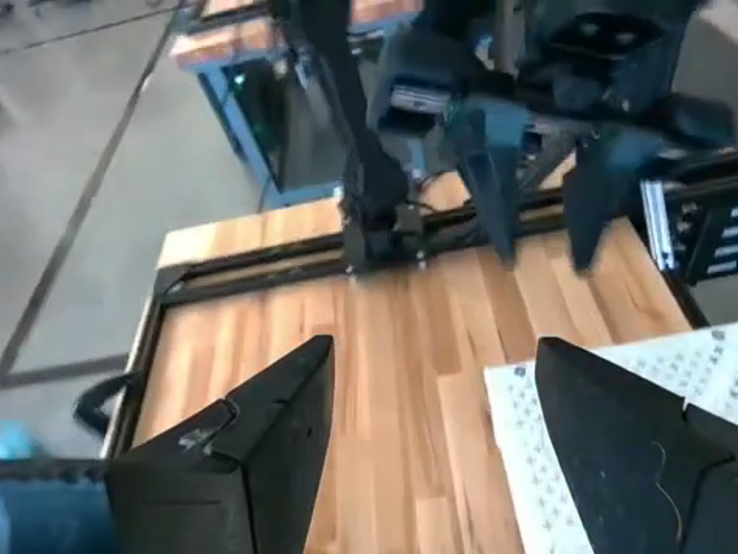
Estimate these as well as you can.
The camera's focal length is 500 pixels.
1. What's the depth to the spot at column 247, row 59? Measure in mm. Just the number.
1823
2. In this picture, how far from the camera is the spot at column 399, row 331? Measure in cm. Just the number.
68.9
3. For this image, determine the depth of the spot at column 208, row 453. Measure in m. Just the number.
0.061
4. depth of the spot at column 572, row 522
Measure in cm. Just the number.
34.8
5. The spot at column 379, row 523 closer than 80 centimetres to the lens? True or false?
True.
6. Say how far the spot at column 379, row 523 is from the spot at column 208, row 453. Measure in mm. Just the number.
530
